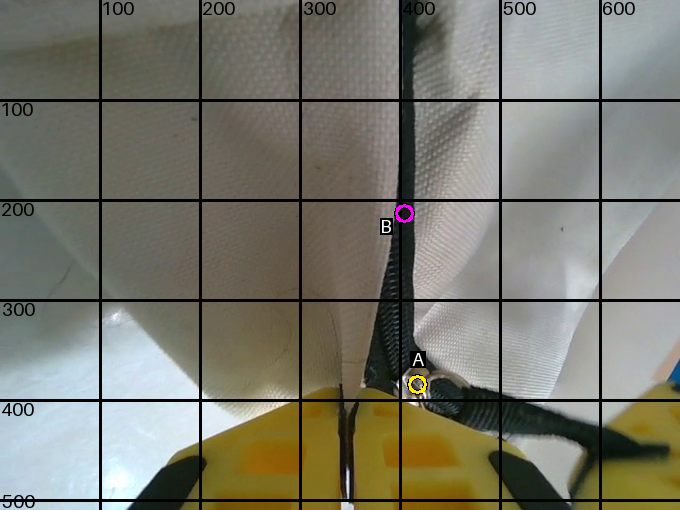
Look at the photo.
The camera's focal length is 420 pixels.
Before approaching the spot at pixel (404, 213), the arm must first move 1.1 cm right and 4.2 cm up.
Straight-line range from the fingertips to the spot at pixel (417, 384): 2.0 cm.
